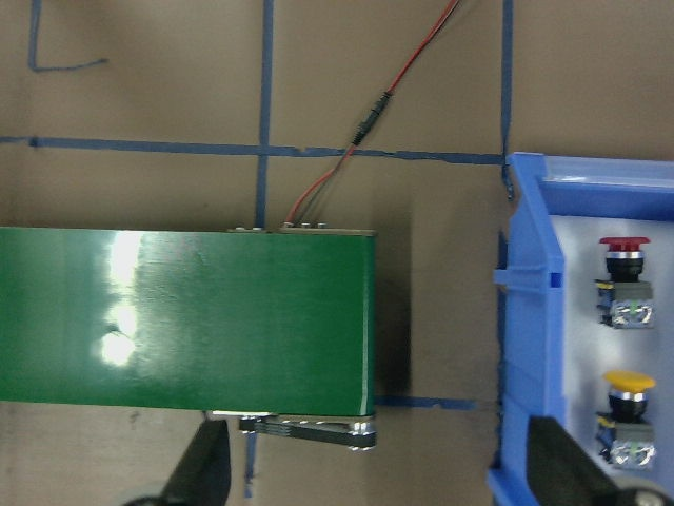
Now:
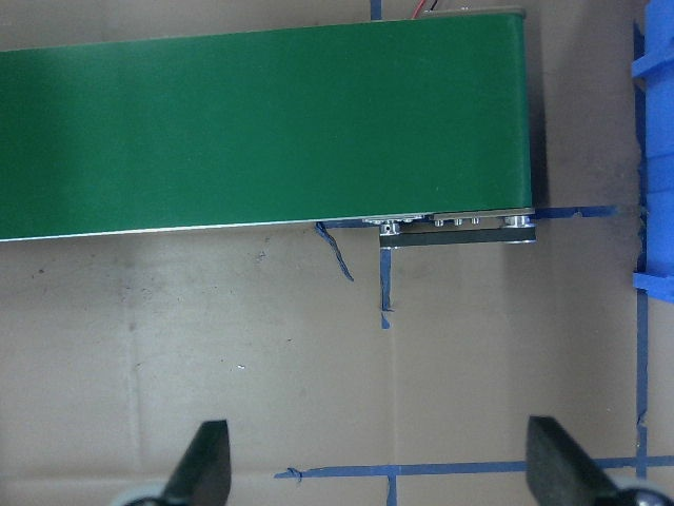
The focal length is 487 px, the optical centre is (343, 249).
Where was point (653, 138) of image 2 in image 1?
[508, 344]
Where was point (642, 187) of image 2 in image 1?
[500, 385]
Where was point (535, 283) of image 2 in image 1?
[393, 467]
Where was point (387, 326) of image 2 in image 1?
[249, 495]
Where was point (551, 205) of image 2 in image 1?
[413, 393]
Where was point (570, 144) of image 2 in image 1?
[434, 338]
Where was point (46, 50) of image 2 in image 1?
out of view
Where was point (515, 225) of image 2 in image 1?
[356, 431]
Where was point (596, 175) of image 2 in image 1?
[457, 370]
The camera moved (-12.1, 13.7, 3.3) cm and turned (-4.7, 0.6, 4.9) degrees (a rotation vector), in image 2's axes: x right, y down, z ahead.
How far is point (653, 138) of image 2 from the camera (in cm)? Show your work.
Same point in image 1: (508, 344)
Lens distortion: small
Corrected for the turn = (508, 344) rotated by (4.7, -0.6, -4.9) degrees = (506, 289)
Disparity in y = 289 - 138 = 151 px
Pixels from centre = 289 - 249 = 40 px
Depth = (focal length × move down - pixels from centre × move ahead) / disparity = (487 × 13.7 - 40 × 3.3) / 151 = (6671.9 - 132) / 151 = 6539.9 / 151 = 43.3 cm
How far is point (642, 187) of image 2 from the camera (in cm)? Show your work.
Same point in image 1: (500, 385)
Lens distortion: small
Corrected for the turn = (500, 385) rotated by (4.7, -0.6, -4.9) degrees = (501, 329)
Disparity in y = 329 - 187 = 142 px
Pixels from centre = 329 - 249 = 80 px
Depth = (focal length × move down - pixels from centre × move ahead) / disparity = (487 × 13.7 - 80 × 3.3) / 142 = (6671.9 - 264) / 142 = 6407.9 / 142 = 45.1 cm
